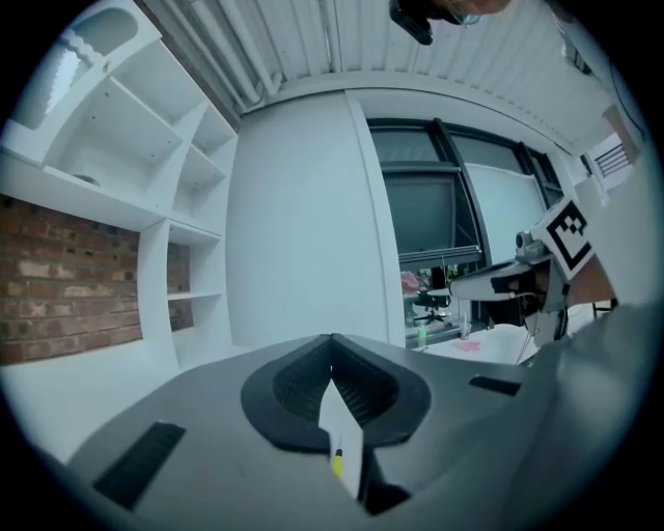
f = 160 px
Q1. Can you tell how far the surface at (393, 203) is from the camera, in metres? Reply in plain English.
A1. I'd say 1.291 m.

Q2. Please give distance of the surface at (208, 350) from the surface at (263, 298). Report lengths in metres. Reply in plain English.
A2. Close to 0.443 m.

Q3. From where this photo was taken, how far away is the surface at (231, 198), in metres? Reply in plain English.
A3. The surface at (231, 198) sits about 1.025 m away.

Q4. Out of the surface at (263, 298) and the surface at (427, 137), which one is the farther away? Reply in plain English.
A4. The surface at (427, 137) is the more distant one.

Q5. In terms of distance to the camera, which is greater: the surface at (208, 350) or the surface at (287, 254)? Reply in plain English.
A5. It's the surface at (287, 254).

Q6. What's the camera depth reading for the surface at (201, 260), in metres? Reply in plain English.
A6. 0.619 m or so.

